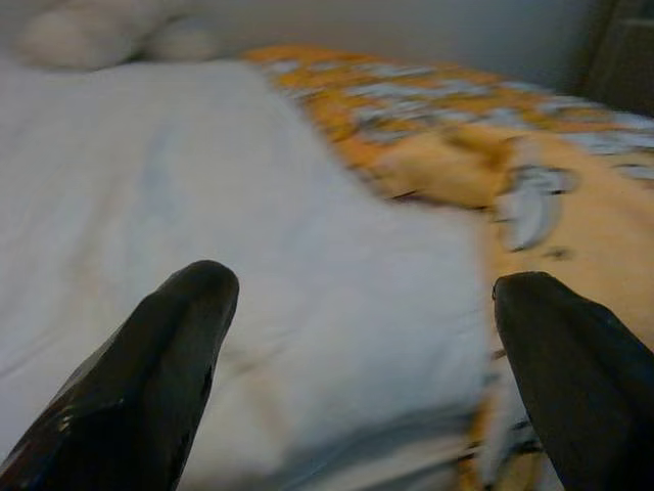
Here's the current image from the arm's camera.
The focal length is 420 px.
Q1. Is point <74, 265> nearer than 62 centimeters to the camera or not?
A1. Yes.

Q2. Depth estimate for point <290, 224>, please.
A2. 46.0 centimeters.

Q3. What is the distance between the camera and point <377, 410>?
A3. 32.0 centimeters.

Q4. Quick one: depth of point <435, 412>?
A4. 33.5 centimeters.

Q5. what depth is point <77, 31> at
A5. 96.5 centimeters.

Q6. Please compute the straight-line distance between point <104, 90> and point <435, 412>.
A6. 87.9 centimeters.

